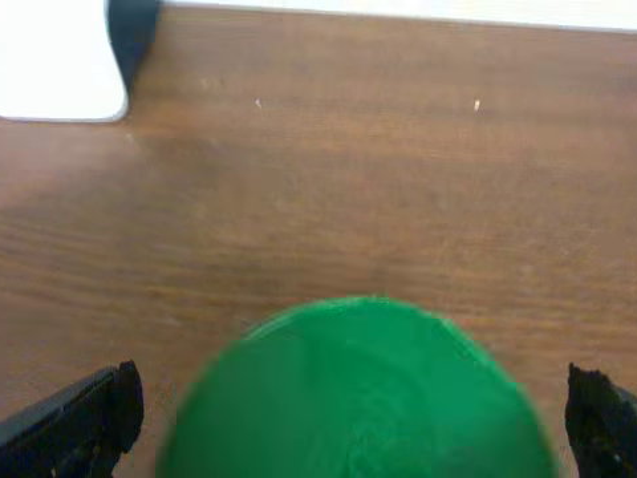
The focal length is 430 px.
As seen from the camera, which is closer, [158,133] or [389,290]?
[389,290]

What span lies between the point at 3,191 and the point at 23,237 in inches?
1.45

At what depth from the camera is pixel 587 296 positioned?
185mm

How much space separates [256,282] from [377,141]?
0.365ft

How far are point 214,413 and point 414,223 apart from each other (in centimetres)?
15.4

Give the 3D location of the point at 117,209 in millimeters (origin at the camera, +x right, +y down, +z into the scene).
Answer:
(-102, -15, 225)

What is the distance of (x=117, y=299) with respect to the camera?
0.636 feet

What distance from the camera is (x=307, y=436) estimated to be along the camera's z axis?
0.251 ft

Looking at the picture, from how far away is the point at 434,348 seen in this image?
0.084 meters

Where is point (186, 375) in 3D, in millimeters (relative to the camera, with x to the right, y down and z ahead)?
(-52, 54, 173)

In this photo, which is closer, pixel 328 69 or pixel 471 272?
pixel 471 272

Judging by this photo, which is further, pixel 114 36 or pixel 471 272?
pixel 114 36

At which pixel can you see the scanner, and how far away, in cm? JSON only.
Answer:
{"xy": [29, 60], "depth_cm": 22.8}

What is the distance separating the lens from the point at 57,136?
10.17 inches

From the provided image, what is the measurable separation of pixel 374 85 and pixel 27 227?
21.3 cm

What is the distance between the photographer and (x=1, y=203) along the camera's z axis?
0.229 m

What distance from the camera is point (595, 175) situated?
22.8cm

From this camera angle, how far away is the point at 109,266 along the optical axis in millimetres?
205
